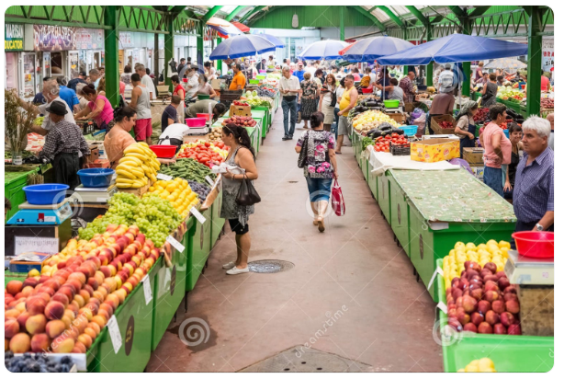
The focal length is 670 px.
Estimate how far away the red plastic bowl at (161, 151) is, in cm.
868.8
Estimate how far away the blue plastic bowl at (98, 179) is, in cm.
627.7
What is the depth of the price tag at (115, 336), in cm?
409.0
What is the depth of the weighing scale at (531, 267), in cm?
394.1
